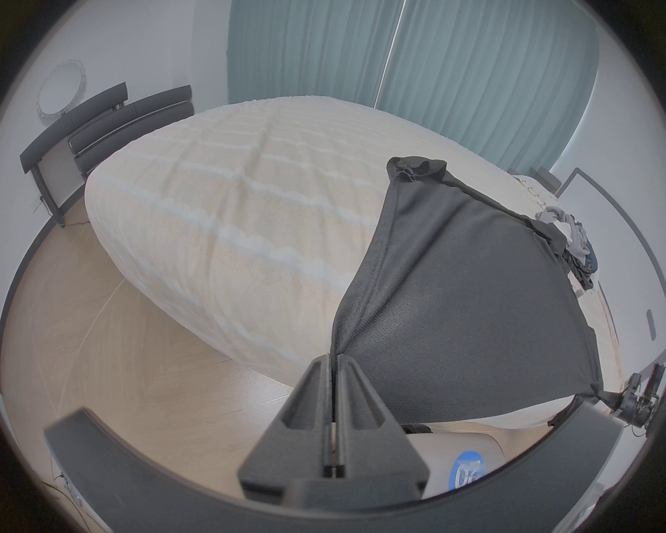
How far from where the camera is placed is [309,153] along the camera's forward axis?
252 millimetres

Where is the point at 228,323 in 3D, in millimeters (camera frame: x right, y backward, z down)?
(-83, -128, 46)

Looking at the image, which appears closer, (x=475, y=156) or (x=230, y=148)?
(x=230, y=148)

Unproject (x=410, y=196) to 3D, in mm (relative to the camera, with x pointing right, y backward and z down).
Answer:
(100, -210, -89)

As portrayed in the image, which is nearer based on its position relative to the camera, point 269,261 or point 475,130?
point 269,261

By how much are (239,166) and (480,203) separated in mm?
401

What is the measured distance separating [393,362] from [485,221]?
26.0 cm

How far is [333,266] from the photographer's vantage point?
0.138 metres

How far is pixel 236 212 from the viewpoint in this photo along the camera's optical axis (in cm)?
15.2

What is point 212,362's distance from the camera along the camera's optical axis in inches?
15.46

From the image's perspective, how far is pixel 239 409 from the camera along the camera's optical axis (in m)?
0.337

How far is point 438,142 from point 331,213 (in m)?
0.764

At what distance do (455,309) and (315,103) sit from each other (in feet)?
2.927

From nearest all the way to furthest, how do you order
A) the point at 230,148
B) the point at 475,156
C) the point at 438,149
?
the point at 230,148, the point at 438,149, the point at 475,156

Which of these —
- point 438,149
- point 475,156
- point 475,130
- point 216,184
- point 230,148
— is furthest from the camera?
point 475,130

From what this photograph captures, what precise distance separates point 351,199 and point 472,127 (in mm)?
1698

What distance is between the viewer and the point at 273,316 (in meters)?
0.114

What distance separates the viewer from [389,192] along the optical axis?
20.4 cm

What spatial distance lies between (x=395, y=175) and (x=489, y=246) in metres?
0.160

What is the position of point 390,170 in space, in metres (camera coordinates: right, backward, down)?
(0.089, -0.247, -0.145)

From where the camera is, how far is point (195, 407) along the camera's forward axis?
30.9 cm

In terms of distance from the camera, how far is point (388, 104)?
3.664 ft

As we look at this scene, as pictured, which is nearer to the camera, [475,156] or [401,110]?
[475,156]
